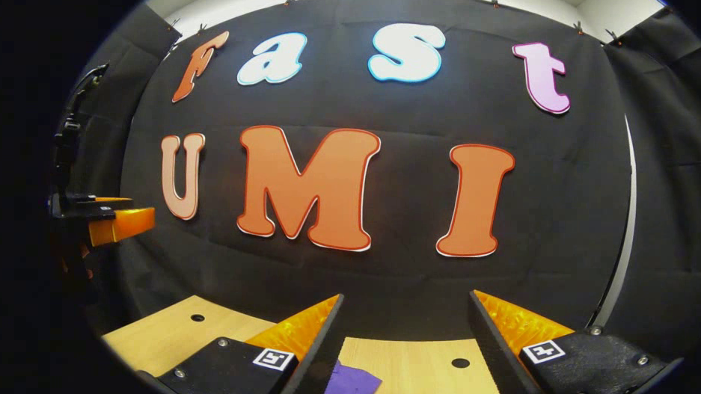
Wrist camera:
(1) Based on this photo, what's the distance between the surface at (218,299) and the surface at (476,72)? Answer in a sentence.
Solution: distance from the surface at (218,299) to the surface at (476,72) is roughly 109.4 cm
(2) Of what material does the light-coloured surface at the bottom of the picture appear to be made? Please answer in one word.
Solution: Wood
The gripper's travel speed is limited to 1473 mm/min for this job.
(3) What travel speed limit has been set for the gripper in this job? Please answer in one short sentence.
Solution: The travel speed limit is 1473 mm/min.
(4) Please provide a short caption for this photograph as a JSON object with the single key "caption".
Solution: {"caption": "Large cut-out letters reading 'Fast UMI' on a black backdrop, seen above two gripper fingers"}
(5) Which of these is closer to the viewer: the surface at (476,72) or the surface at (218,299)? Answer in a sentence.
Solution: In the comparison between the surface at (476,72) and the surface at (218,299), the closer to the camera is the surface at (476,72).
(6) Guess how far the black cloth wall at (404,274) is from the lens. Answer in a sentence.
Solution: From the viewpoint of this photo, the black cloth wall at (404,274) is 53.4 cm away.
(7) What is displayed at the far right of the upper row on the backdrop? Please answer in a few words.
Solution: A pink letter t
(8) I'd like to know the distance between the black cloth wall at (404,274) and the surface at (377,255). Answer in a sentence.
Solution: The surface at (377,255) lies at a distance from the black cloth wall at (404,274) of about 8.6 cm.
